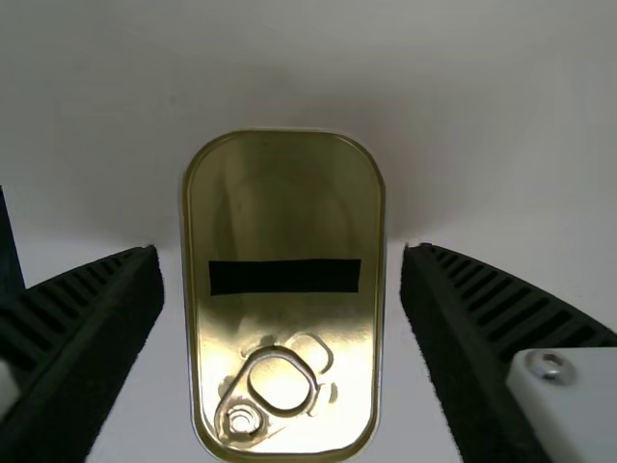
lens-to-surface at column 509, row 281 distance ... 3.6 in
closest to lens, the gold-lidded tin at column 284, row 211 or the surface at column 263, row 72 ... The gold-lidded tin at column 284, row 211
nearer the camera, the surface at column 301, row 288 or the surface at column 597, row 252 ... The surface at column 301, row 288
estimated depth of the surface at column 292, row 116 ... 5.7 in
spatial distance the gold-lidded tin at column 284, row 211 to the surface at column 597, row 252 ... 5.5 in
